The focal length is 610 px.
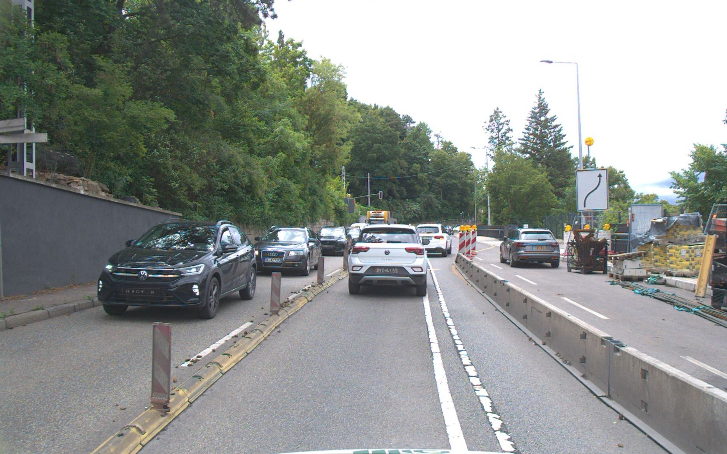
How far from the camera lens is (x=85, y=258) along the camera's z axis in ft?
43.5

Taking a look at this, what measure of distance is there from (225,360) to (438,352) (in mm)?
2610

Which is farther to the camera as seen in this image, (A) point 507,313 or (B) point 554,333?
(A) point 507,313

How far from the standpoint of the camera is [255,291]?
12611 mm

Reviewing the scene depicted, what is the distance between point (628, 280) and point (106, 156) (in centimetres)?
1490

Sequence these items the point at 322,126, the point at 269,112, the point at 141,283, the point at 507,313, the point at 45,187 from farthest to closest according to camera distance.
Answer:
the point at 322,126 → the point at 269,112 → the point at 45,187 → the point at 507,313 → the point at 141,283

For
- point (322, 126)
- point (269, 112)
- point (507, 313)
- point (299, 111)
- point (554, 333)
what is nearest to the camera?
point (554, 333)

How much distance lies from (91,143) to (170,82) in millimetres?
8970

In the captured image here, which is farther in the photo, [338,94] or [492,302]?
[338,94]

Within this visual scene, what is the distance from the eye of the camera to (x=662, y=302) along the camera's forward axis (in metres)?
12.6

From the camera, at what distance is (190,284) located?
9518 millimetres

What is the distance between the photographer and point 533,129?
79445mm

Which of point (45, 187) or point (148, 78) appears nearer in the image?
point (45, 187)

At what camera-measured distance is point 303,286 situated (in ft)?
50.2

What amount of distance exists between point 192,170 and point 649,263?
1765 cm

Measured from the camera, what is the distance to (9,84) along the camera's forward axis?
34.8 ft

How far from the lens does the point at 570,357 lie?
7158 mm

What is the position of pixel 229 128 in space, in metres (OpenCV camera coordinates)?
(-6.85, -4.41, 29.90)

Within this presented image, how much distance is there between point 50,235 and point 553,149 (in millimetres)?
74590

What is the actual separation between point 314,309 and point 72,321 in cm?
402

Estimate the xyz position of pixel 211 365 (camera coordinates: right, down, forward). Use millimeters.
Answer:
(-1623, 1392, 6267)

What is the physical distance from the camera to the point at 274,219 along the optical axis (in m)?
31.4

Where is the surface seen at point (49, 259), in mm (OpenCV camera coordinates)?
(-6252, 681, 11956)
